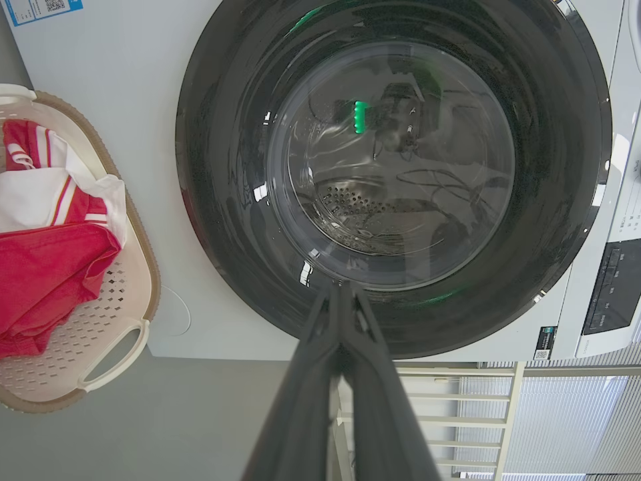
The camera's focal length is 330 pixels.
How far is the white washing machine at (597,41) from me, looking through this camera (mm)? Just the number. 266
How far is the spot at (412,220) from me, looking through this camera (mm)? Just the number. 394
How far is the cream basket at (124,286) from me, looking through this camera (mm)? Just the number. 452
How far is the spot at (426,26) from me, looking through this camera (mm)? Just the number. 292
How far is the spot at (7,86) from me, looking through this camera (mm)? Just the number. 283
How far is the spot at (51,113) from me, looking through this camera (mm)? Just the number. 341
